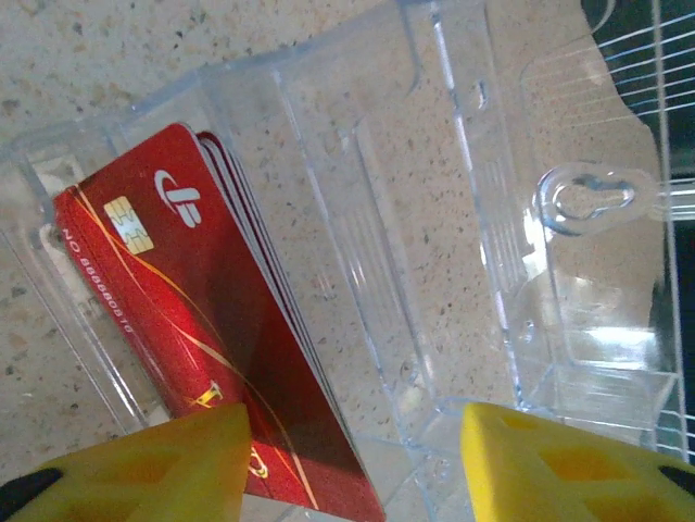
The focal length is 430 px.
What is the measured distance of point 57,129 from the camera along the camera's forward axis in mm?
98

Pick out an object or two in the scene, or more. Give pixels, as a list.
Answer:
- clear plastic box [500,208]

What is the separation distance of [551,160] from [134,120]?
263 mm

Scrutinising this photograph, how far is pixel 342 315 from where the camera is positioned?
16.0 centimetres

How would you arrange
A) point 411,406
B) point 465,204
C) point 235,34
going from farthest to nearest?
point 465,204 → point 411,406 → point 235,34

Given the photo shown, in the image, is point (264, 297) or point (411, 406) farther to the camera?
point (411, 406)

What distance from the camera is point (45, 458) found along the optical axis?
0.098 meters

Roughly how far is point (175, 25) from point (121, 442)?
105 mm

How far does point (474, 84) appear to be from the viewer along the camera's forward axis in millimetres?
217

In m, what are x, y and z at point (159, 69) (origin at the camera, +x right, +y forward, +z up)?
(-0.051, 0.113, 0.052)

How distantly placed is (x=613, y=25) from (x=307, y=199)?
1.045 ft

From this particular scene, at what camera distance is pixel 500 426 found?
77mm

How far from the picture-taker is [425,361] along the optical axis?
196 mm

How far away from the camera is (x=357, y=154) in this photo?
0.163m

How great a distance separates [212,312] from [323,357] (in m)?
0.080

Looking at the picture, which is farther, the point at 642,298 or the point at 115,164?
the point at 642,298

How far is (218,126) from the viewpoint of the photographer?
12.5 cm

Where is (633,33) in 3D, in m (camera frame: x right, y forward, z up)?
(0.218, 0.322, 0.178)
